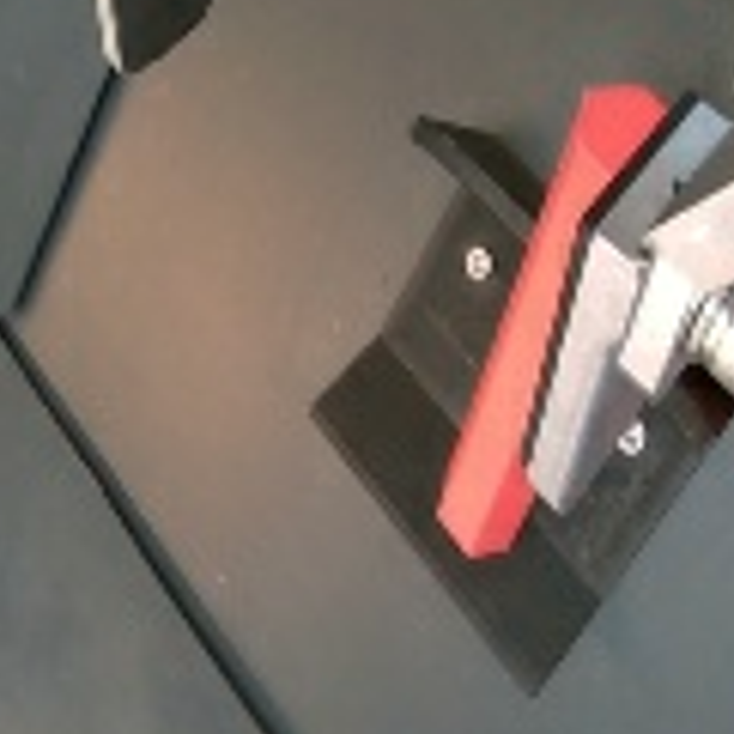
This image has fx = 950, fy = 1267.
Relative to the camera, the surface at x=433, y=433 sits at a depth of 0.38 m.
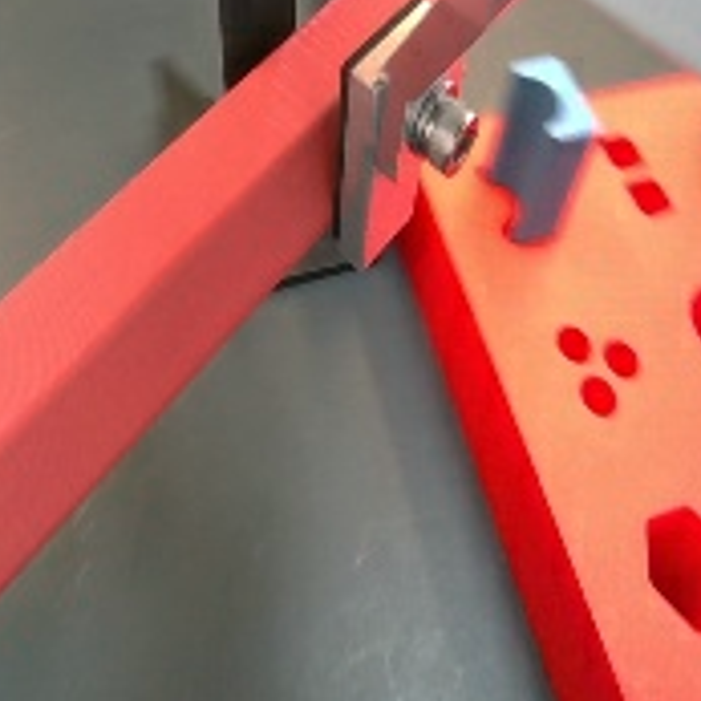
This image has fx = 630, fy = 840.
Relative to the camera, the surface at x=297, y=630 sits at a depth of 0.27 m.
